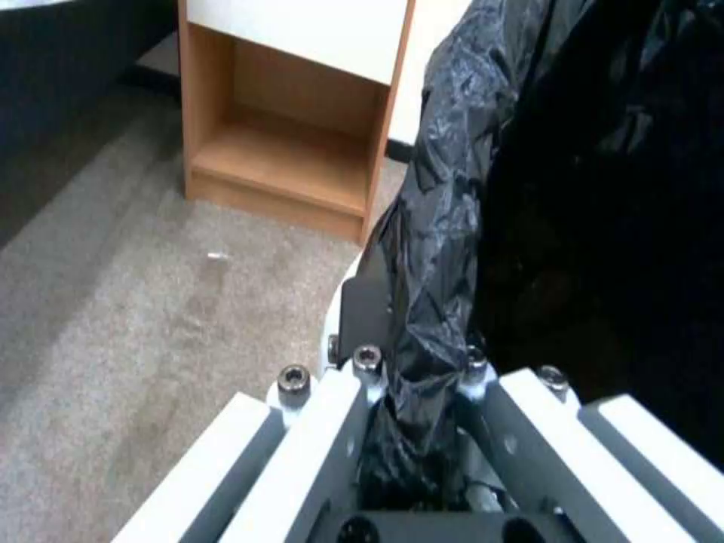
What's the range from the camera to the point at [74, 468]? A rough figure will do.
About 426 millimeters.

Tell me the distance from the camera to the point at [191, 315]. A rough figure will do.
About 597 millimeters.

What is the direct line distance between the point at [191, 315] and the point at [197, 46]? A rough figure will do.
About 372 millimeters.

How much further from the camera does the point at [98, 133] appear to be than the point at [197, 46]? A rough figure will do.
About 178 millimeters.

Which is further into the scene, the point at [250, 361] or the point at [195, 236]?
The point at [195, 236].

